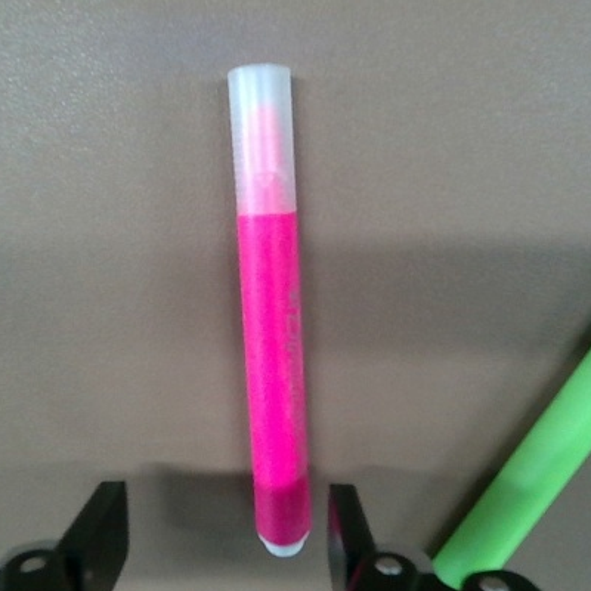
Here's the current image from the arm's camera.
- To pick up the magenta-pink pen near x=275, y=349, how wide is it across, in cm? Leave out the unit.
= 1.5
- Distance of the green pen near x=575, y=430 from the lens, in cm? Leave out the unit.
= 15.3
- From the camera, how far is the magenta-pink pen near x=275, y=349, in cm? Leave out the unit.
= 14.8
- Figure out the length of the magenta-pink pen near x=275, y=349. Answer in cm. Leave out the unit.
= 13.0
